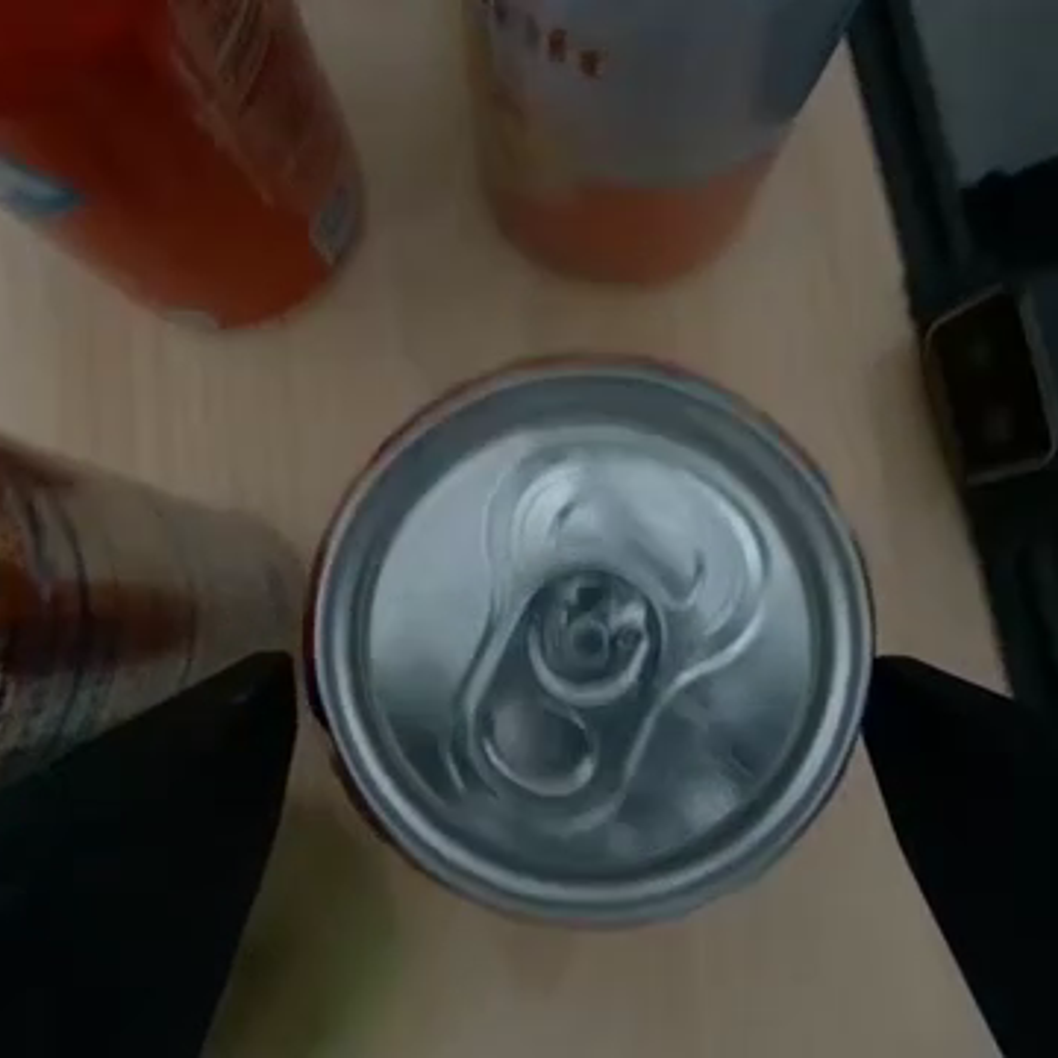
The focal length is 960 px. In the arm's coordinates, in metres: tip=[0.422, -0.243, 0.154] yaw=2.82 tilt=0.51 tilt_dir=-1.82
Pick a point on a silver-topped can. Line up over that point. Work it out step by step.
Silver-topped can: at (592, 636)
Going straight down, the gripper lands at: (591, 703)
Gap right in the image ≈ 0.000 m
Gap up in the image ≈ 0.006 m
Image right, in the arm's axes = (cos(yaw), sin(yaw)) = (cos(2.82), sin(2.82)) = (-0.949, 0.316)
Image up, in the arm's axes = (-sin(yaw), cos(yaw)) = (-0.316, -0.949)
Move = gap right × image right + gap up × image up = 0.000 × (-0.949, 0.316) + 0.006 × (-0.316, -0.949) = (-0.002, -0.006) m
New position = tip + move = (0.422, -0.243) + (-0.002, -0.006) = (0.420, -0.249) m
Distance to move = √((-0.002)² + (-0.006)²) = 0.006 m
Lined up before the move (within 0.02 m)? 0.006 < 0.02, so yes
